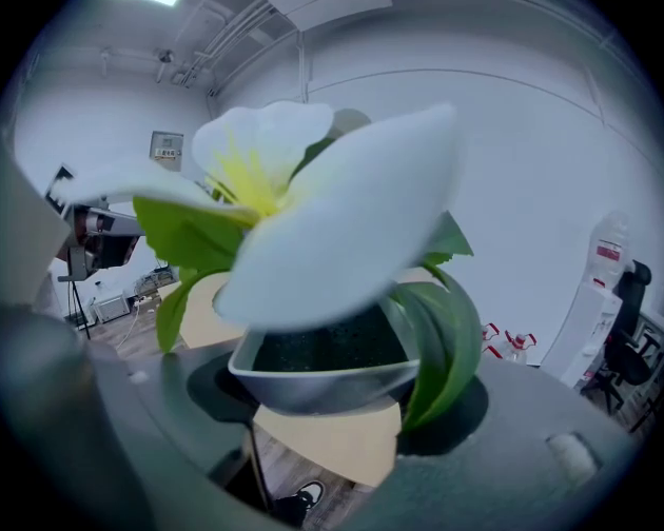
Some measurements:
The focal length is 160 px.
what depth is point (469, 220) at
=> 72.9 centimetres
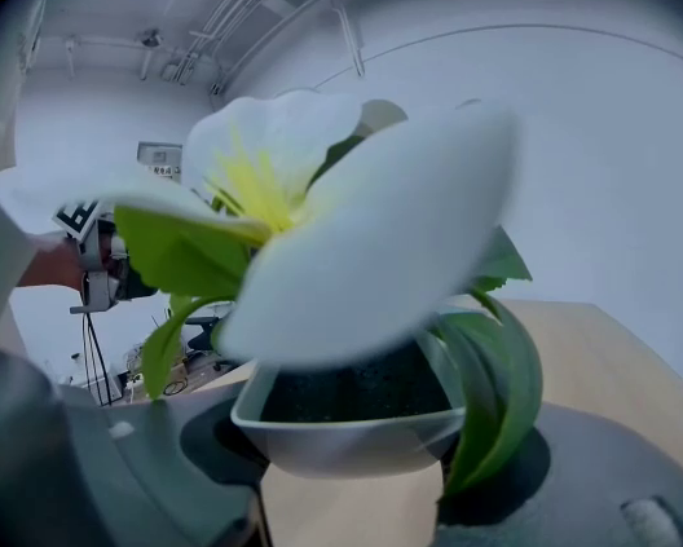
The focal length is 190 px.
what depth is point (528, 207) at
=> 56.8 centimetres
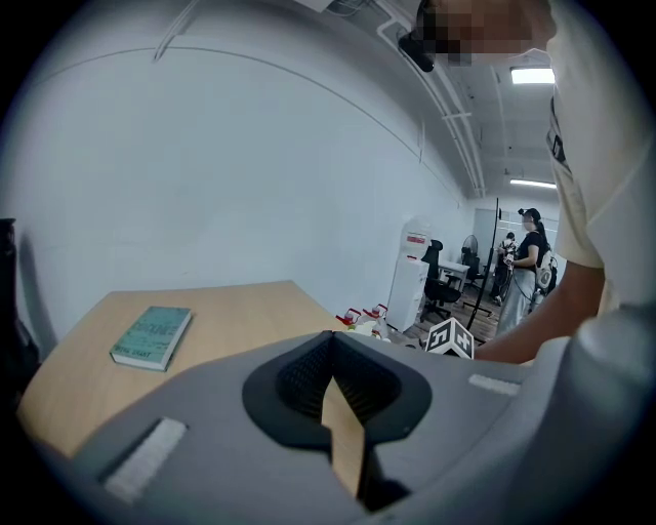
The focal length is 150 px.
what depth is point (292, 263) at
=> 93.3 centimetres
